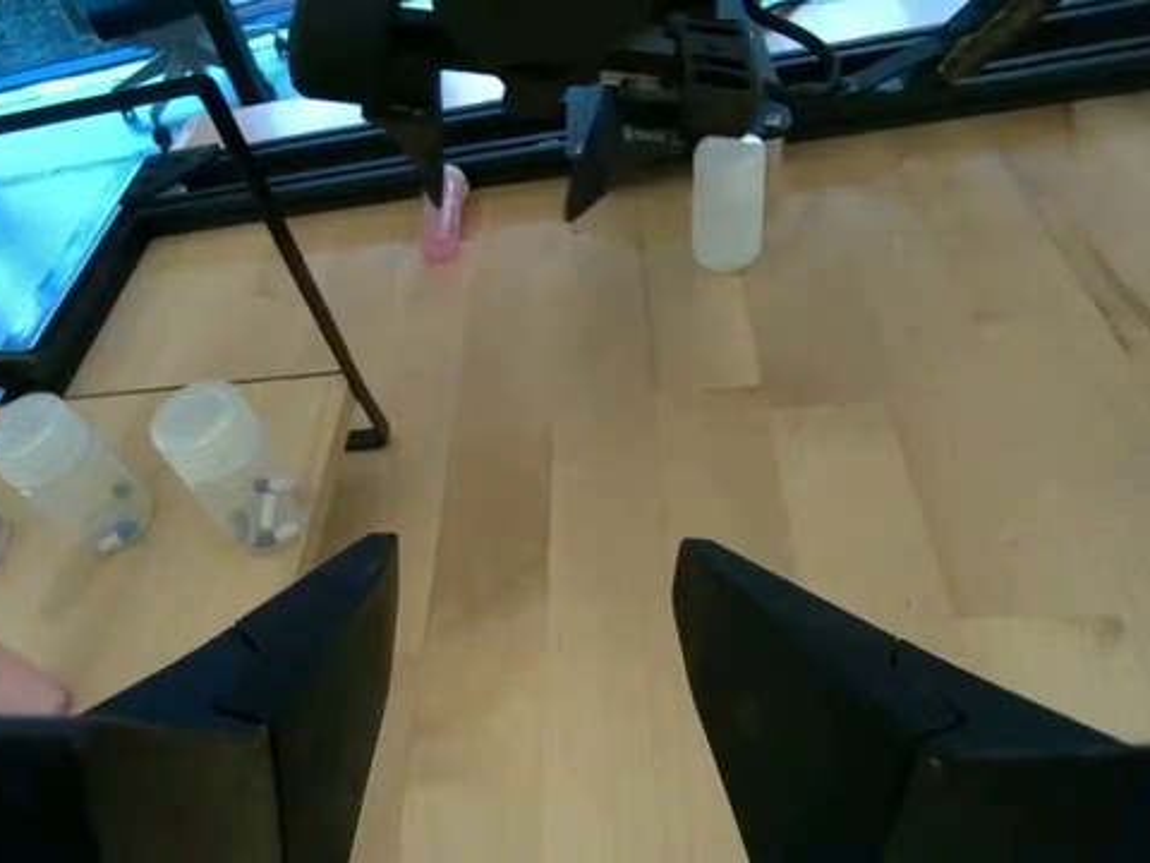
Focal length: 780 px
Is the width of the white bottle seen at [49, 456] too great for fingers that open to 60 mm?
no
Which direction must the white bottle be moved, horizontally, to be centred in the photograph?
right
